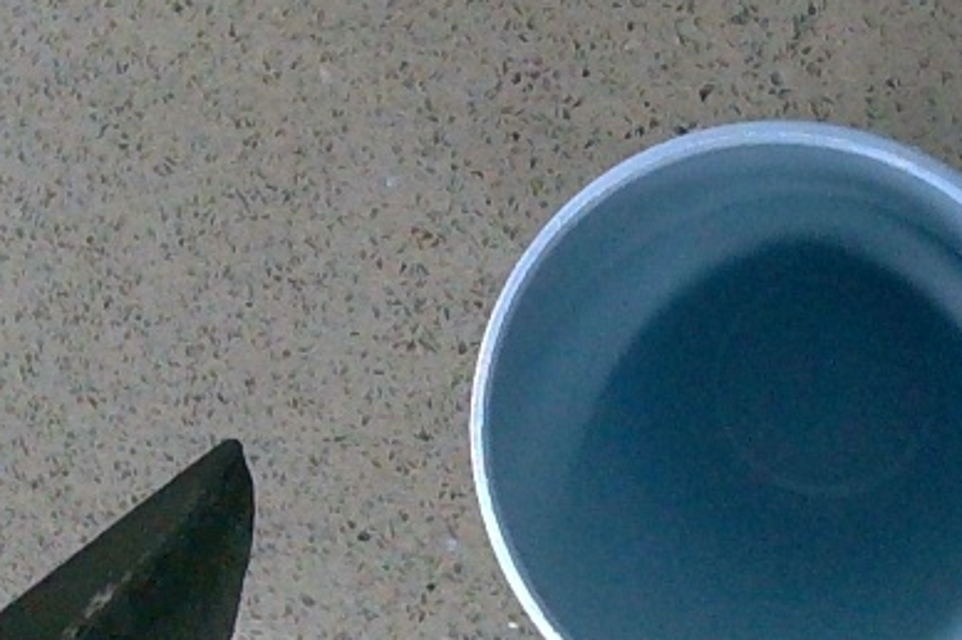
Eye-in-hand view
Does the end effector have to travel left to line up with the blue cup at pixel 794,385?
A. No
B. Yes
A. No
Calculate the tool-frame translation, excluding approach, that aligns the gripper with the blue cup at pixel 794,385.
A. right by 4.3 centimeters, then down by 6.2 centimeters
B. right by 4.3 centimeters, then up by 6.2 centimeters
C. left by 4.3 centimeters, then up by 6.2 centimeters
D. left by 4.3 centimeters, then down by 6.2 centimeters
A. right by 4.3 centimeters, then down by 6.2 centimeters
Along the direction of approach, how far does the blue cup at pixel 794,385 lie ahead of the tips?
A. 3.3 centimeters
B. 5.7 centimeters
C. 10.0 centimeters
C. 10.0 centimeters
